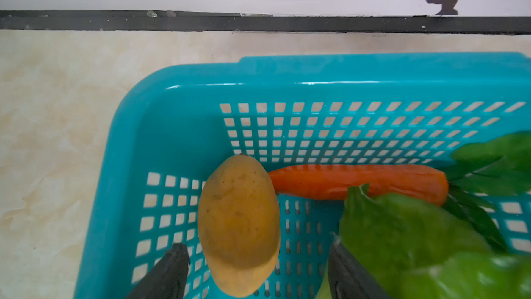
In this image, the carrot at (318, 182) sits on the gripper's right.
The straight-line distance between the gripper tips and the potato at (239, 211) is 3.4cm.
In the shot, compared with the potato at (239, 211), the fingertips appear lower.
